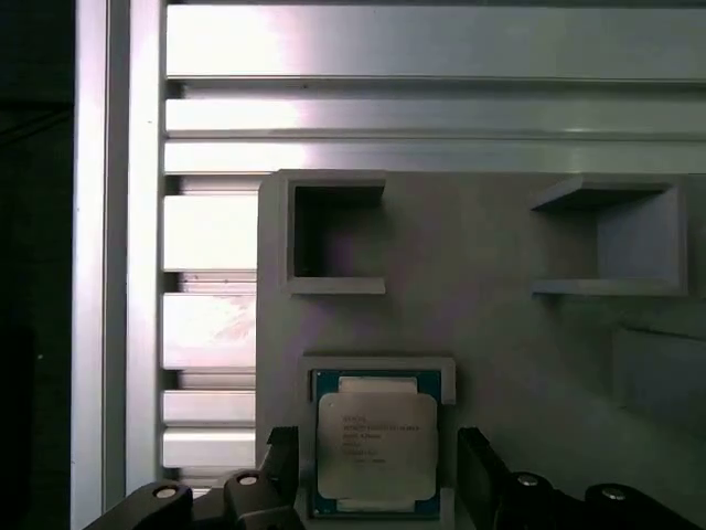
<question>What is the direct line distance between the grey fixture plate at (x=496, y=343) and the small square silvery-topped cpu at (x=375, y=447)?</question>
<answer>It comes to 6.2cm.</answer>
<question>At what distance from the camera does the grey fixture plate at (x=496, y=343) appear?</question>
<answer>17.2cm or so.</answer>
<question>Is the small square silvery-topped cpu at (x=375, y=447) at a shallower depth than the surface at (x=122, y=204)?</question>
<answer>yes</answer>
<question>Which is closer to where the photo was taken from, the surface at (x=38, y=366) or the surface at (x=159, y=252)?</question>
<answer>The surface at (x=159, y=252) is nearer the lens.</answer>
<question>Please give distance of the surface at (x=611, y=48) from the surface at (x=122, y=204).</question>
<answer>Estimated: 21.4cm.</answer>
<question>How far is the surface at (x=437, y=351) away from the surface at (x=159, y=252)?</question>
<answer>Roughly 12.0cm.</answer>
